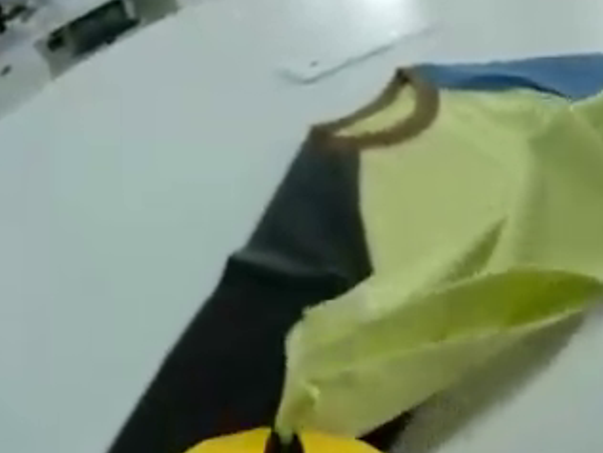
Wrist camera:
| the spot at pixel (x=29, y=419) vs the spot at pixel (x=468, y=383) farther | The spot at pixel (x=29, y=419). |
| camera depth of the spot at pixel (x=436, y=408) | 175mm. |
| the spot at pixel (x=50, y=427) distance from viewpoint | 201mm. |
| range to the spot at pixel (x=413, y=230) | 250mm. |
